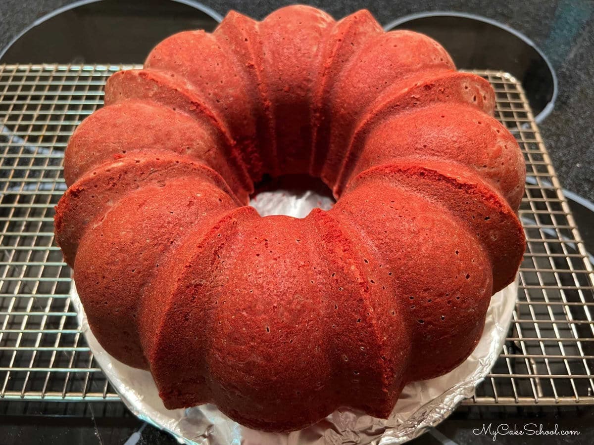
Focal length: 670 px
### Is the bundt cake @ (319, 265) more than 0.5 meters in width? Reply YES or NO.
NO.

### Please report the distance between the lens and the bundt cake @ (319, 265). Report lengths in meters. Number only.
0.340

